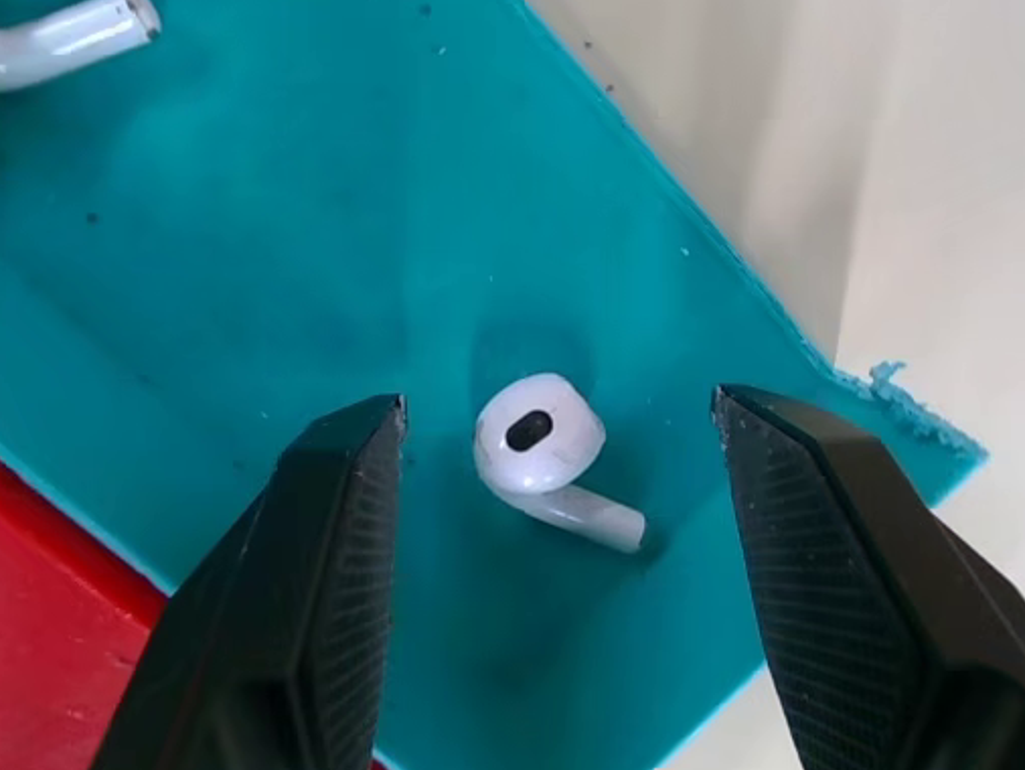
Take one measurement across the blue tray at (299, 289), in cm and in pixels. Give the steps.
Real span: about 8.9 cm
Edges: (71, 515), (555, 39)
Span in the image = sqrt((555 - 71)^2 + (515 - 39)^2) = 679 px
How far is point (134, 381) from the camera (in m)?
0.12
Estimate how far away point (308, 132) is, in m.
0.12
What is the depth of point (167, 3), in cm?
10.7
